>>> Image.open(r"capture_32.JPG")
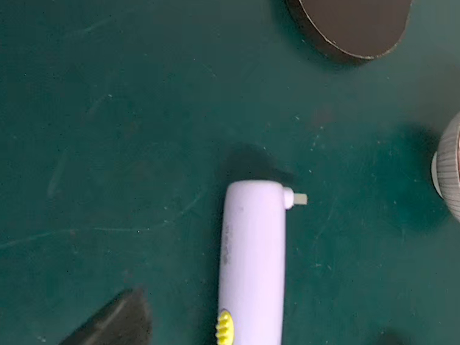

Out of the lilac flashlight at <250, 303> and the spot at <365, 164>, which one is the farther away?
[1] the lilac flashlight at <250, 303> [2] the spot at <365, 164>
2
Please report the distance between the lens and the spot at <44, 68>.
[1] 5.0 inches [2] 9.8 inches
2
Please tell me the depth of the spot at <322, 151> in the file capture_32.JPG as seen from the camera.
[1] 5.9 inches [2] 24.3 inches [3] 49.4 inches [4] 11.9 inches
4
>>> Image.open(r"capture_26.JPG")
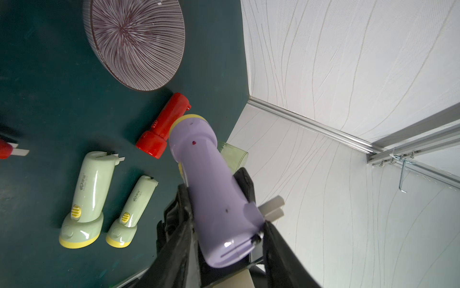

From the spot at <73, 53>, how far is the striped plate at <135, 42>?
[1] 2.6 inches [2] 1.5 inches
1
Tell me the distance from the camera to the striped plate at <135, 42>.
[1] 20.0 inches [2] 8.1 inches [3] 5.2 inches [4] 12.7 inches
2
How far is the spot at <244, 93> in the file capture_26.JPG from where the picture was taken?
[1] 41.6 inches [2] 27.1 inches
2
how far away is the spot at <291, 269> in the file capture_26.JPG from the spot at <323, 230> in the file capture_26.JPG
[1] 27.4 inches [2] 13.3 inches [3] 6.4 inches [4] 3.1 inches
1
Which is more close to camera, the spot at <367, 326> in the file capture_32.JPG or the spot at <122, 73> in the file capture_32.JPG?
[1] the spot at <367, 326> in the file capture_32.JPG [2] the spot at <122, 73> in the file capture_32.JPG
2
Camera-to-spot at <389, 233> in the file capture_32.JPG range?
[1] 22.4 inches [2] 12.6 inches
2
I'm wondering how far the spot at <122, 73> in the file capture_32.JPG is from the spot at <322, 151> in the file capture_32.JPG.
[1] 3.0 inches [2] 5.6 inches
2
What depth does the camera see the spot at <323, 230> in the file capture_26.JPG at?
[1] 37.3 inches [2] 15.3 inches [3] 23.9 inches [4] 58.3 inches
3
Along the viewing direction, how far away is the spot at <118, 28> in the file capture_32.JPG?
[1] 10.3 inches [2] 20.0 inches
1
